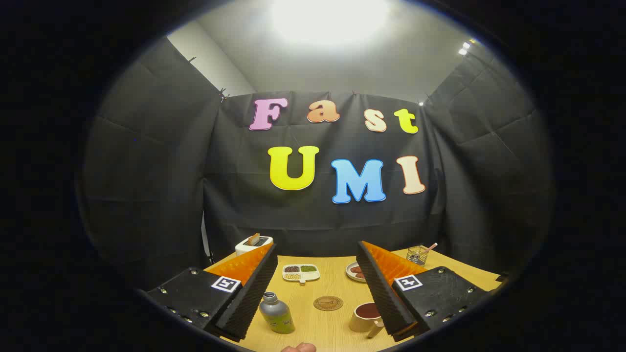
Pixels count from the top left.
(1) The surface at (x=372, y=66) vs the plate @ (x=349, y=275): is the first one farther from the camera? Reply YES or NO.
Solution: YES
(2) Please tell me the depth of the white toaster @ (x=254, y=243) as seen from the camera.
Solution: 55.9 cm
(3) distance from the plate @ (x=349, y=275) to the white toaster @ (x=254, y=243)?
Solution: 39.8 cm
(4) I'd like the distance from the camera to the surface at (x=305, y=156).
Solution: 92.9 cm
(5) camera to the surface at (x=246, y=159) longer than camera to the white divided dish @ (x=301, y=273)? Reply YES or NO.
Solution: YES
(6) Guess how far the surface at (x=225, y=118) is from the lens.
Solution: 94.9 cm
